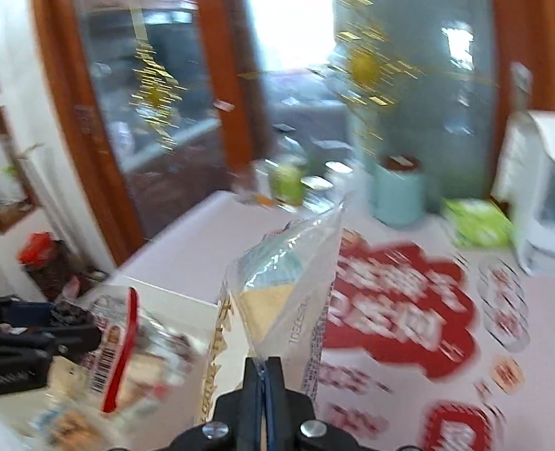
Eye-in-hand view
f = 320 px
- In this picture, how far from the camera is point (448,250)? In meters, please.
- 0.56 meters.
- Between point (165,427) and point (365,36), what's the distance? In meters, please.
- 0.75 meters.
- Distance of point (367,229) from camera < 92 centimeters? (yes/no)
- Yes.
